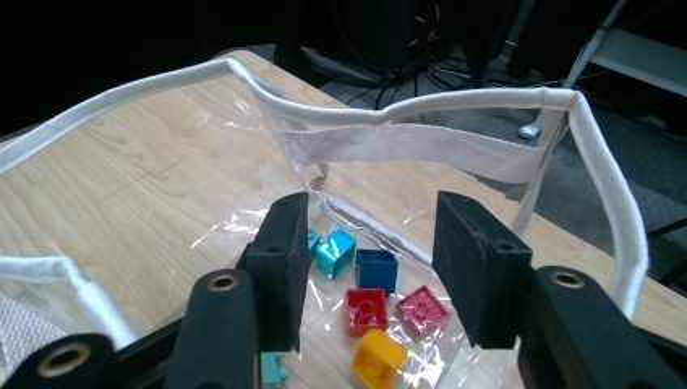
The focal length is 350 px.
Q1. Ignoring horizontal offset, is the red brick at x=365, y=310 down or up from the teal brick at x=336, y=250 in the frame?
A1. down

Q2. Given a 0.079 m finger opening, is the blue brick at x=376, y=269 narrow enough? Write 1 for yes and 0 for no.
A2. 1

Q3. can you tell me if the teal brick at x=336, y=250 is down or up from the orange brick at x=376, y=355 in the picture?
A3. up

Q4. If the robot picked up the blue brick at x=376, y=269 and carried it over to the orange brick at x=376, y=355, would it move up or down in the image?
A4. down

